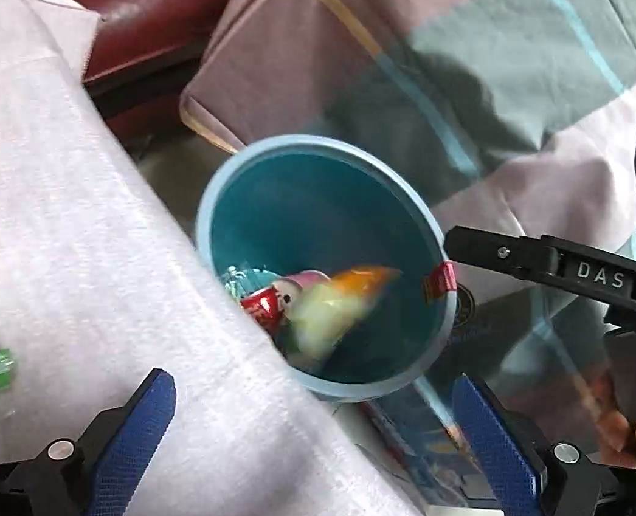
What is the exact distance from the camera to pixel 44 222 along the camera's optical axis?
0.478 ft

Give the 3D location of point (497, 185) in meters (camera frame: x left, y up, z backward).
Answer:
(-0.172, 0.071, -0.327)

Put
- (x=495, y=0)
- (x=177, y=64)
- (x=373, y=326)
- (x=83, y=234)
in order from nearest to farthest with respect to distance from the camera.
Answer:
(x=83, y=234) < (x=495, y=0) < (x=373, y=326) < (x=177, y=64)

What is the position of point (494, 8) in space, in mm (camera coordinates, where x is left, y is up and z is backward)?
(-167, 238, -267)

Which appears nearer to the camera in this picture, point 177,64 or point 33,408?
point 33,408

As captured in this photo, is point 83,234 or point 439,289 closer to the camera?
point 83,234

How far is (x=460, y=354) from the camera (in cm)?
43.4

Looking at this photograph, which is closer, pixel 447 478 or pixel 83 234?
pixel 83 234

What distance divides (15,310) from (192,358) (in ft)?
0.285

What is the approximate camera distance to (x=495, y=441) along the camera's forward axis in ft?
0.259

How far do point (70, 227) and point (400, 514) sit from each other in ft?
0.734

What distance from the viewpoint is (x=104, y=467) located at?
6.2 cm

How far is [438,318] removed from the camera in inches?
12.56

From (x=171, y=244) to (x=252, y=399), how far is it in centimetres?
8.4

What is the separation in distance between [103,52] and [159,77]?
137 millimetres

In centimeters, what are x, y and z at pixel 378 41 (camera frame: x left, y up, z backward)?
(-5.8, 20.6, -31.0)

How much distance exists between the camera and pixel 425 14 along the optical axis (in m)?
0.280

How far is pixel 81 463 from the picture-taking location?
0.061 meters

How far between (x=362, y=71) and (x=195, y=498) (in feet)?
1.210

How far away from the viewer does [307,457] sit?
155 mm

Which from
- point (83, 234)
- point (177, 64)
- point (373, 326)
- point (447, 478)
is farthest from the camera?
point (447, 478)

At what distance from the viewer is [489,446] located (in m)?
0.082

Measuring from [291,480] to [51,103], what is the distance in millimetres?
249
